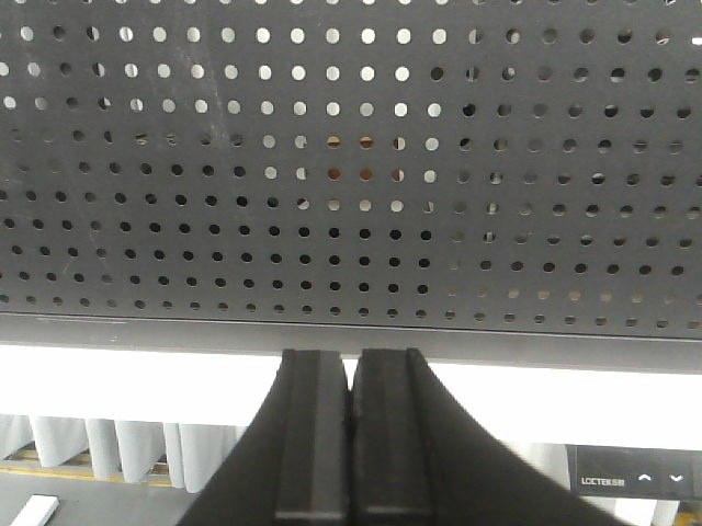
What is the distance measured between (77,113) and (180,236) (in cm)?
7.8

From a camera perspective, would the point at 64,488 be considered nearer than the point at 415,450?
No

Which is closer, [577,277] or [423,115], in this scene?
[423,115]

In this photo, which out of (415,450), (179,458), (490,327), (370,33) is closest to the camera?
(415,450)

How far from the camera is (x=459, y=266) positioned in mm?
287

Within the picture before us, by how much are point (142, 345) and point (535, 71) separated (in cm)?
25.9

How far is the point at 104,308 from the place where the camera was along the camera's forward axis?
31.6 centimetres

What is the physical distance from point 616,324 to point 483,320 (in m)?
0.070

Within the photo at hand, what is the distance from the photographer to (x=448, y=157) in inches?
10.36

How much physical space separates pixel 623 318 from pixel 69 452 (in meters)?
1.353

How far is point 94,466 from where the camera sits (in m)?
1.246

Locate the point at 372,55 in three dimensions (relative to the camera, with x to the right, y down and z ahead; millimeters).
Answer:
(10, -87, 249)

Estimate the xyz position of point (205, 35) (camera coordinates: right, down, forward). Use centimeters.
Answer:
(-6.7, -9.7, 25.2)

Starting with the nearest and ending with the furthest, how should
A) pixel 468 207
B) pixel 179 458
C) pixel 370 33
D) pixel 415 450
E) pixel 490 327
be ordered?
pixel 415 450
pixel 370 33
pixel 468 207
pixel 490 327
pixel 179 458

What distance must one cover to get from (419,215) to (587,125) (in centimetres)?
8.8

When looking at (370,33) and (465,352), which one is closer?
(370,33)

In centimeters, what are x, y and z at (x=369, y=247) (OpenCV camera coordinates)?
(1.0, 0.1, 28.7)

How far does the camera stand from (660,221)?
0.268 metres

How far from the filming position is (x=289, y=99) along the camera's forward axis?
260 millimetres

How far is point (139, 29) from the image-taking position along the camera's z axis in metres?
0.254

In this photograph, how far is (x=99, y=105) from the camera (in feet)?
0.884

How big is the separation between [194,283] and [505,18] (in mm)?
210

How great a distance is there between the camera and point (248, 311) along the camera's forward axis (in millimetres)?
310
